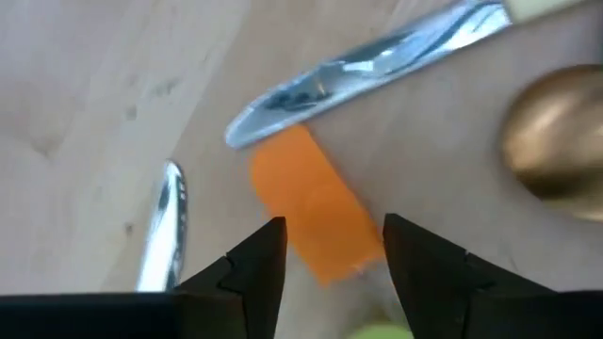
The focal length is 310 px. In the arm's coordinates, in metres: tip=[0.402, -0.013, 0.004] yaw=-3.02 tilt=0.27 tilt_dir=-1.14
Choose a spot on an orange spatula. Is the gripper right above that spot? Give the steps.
Orange spatula: pixel (316, 212)
Where the gripper would land: (332, 222)
Gap right in the image ≈ -0.007 m
Gap up in the image ≈ 0.004 m
Image right, in the arm's axes = (cos(yaw), sin(yaw)) = (cos(-3.02), sin(-3.02)) = (-0.993, -0.121)
Image up, in the arm's axes = (-sin(yaw), cos(yaw)) = (0.121, -0.993)
Move = gap right · image right + gap up · image up = -0.007 · (-0.993, -0.121) + 0.004 · (0.121, -0.993) = (0.007, -0.003) m
Target = tip + move = (0.402, -0.013) + (0.007, -0.003) = (0.409, -0.016) m
Distance to move = √(0.007² + (-0.003)²) = 0.008 m
Lined up (within 0.02 m)? 0.008 < 0.02, so yes
